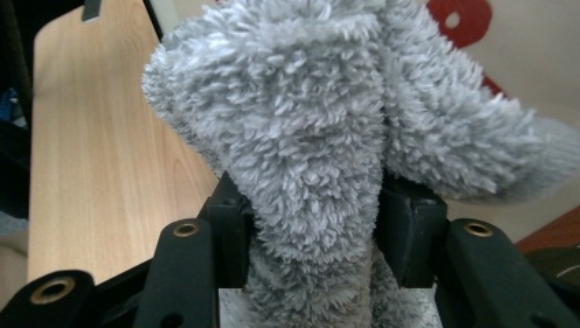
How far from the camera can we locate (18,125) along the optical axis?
1.268 m

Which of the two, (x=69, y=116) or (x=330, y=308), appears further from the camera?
(x=69, y=116)

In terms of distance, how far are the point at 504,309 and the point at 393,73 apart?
5.1 cm

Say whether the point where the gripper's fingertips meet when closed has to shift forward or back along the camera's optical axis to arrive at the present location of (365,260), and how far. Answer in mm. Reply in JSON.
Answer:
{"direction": "back", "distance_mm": 31}

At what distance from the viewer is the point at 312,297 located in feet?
0.270

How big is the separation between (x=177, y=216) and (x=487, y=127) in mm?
185

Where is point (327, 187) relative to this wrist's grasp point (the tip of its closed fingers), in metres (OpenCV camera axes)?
(0.001, -0.002, -0.039)

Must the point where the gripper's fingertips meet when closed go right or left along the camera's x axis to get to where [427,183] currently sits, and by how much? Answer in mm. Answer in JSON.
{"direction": "right", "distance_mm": 29}

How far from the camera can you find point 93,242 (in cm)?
20.9

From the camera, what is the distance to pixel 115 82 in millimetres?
277

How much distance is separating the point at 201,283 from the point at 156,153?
197 mm

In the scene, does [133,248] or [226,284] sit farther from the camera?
[133,248]

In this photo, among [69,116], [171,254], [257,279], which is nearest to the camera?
[171,254]

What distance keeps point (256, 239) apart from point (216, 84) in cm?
4.1

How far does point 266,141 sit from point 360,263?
0.042 meters

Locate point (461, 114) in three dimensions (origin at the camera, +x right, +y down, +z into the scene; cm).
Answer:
(4.0, -1.2, 6.7)

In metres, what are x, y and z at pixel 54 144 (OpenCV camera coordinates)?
(-0.208, -0.018, 0.261)

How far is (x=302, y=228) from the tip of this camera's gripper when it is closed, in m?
0.038

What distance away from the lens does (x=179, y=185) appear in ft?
0.691

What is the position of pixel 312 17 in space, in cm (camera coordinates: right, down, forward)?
(0.5, -3.2, 6.4)

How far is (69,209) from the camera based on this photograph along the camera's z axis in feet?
0.744

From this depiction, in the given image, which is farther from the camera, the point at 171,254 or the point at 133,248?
the point at 133,248

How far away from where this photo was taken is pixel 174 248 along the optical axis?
6.4 cm

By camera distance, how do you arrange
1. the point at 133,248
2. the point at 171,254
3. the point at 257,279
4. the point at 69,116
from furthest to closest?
the point at 69,116
the point at 133,248
the point at 257,279
the point at 171,254

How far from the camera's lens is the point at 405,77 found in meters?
0.069

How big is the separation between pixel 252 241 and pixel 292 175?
22mm

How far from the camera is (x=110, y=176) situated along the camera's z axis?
0.758 feet
